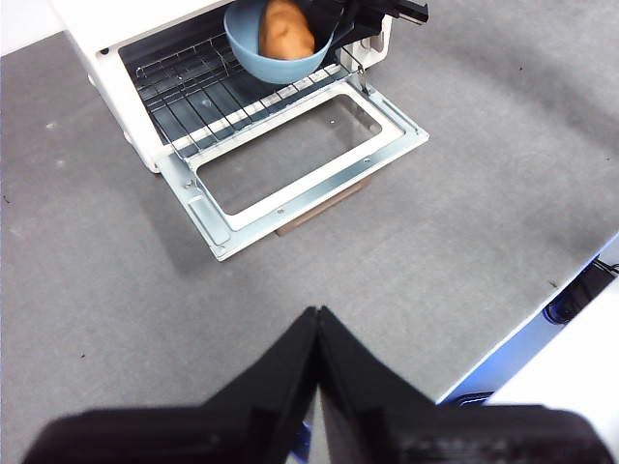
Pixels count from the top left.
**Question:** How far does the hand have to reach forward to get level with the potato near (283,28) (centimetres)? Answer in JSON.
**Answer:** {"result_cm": 42.0}

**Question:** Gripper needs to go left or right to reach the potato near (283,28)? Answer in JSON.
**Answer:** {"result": "left"}

